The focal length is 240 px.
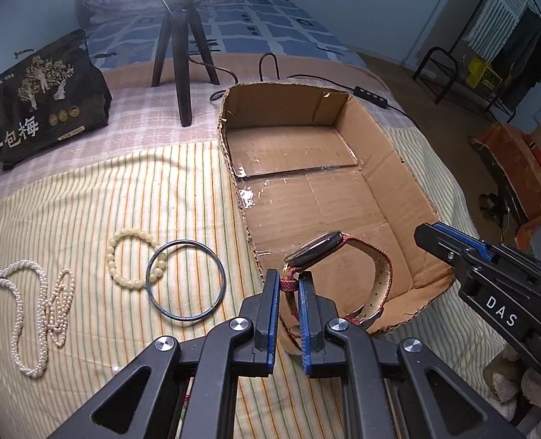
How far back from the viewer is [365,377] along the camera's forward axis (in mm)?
52

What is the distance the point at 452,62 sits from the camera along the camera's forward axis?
126.0 centimetres

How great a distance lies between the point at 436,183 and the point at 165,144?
38.7 cm

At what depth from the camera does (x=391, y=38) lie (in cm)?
131.1

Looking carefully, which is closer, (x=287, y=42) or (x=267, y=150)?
(x=267, y=150)

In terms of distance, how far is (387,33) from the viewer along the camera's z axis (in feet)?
4.18

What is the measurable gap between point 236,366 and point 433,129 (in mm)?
1497

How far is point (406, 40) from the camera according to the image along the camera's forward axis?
4.261 feet

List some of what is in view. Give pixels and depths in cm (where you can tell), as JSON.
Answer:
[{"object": "pearl necklace", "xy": [31, 313]}, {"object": "open cardboard box", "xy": [403, 173], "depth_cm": 22.5}, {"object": "pale bead bracelet", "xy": [130, 259]}, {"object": "wristwatch", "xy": [317, 249], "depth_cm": 11.3}, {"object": "black printed bag", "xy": [40, 98]}, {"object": "dark bangle", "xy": [187, 281]}]

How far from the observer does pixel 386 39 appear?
4.329ft

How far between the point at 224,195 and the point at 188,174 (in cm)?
4.8

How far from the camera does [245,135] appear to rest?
0.898ft

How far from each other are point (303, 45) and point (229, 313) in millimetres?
649

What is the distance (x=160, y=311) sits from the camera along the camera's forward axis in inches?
6.94

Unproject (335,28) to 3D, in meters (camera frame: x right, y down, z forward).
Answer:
(0.427, -1.340, 1.251)

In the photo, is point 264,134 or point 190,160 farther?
point 264,134

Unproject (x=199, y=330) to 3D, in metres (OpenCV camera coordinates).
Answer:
(-0.059, 0.090, 0.176)

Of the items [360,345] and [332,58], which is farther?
[332,58]
